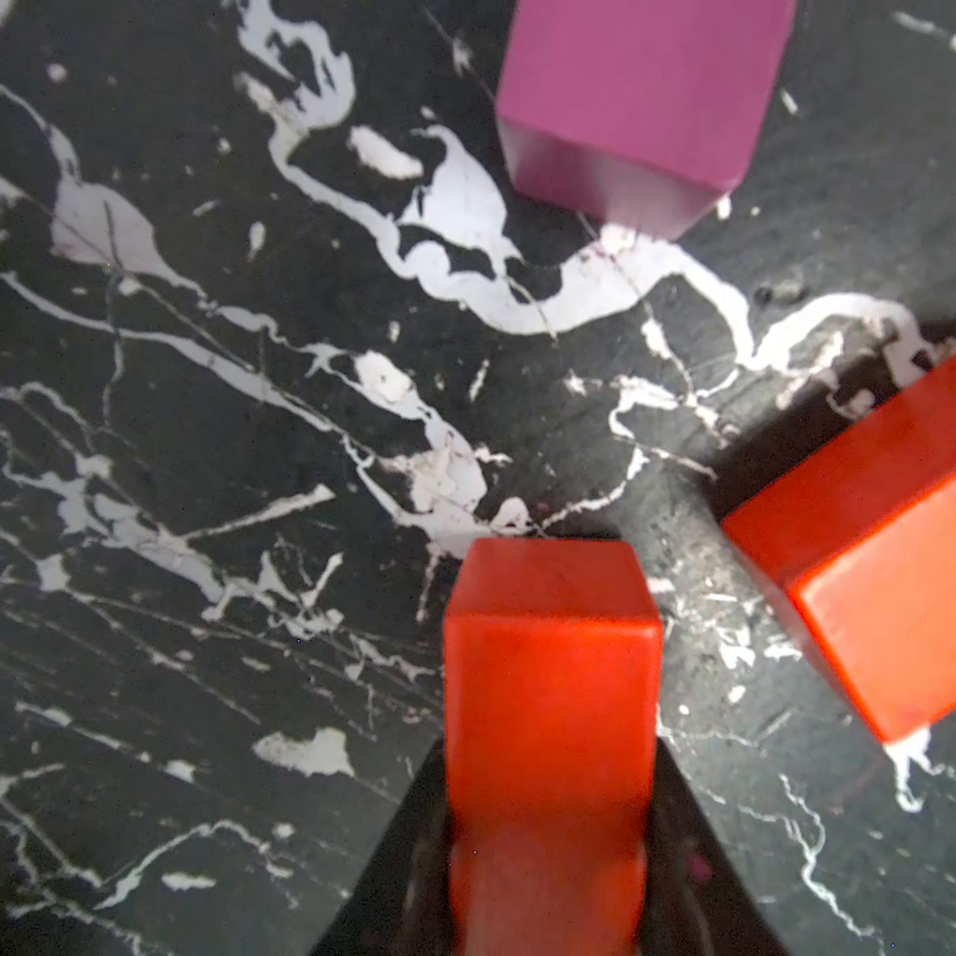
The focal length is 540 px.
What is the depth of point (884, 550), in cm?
6.6
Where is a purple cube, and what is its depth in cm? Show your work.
Location: (637, 84)
Opposite edges: (498, 119), (762, 119)
Size in the image = 762 - 498 = 264 px
True size ~ 2.8 cm
Distance from the camera = focal length * true size / size in the image = 540 * 2.8 / 264 = 5.7 cm
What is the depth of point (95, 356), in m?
0.091
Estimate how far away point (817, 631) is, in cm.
6.8
